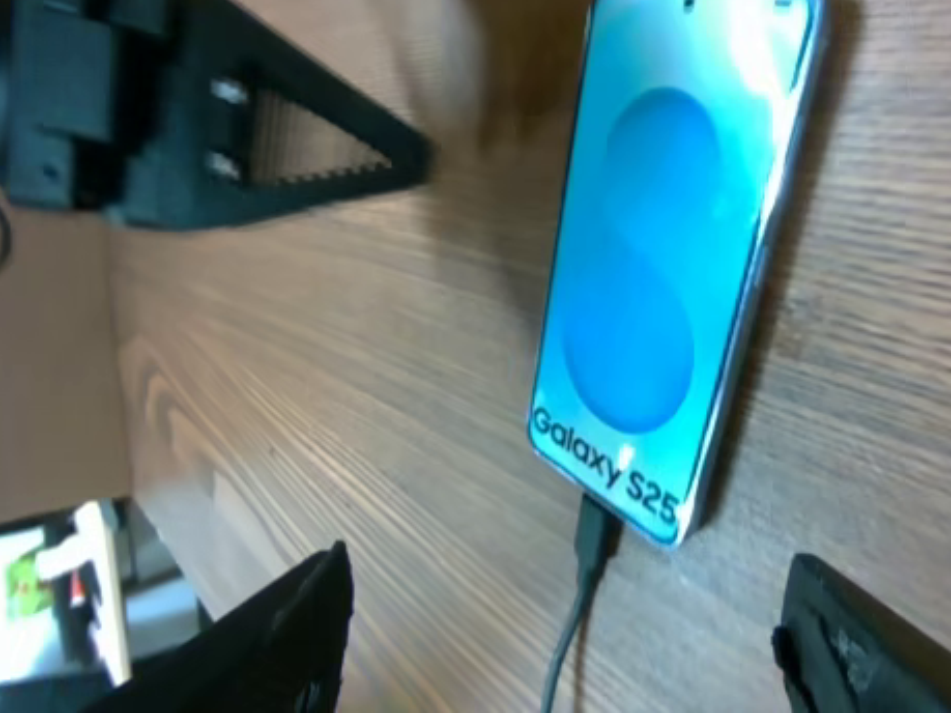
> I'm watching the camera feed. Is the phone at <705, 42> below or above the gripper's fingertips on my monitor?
above
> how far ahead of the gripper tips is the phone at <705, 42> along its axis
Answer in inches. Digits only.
4.0
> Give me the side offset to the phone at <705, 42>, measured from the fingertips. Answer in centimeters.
right 3.2
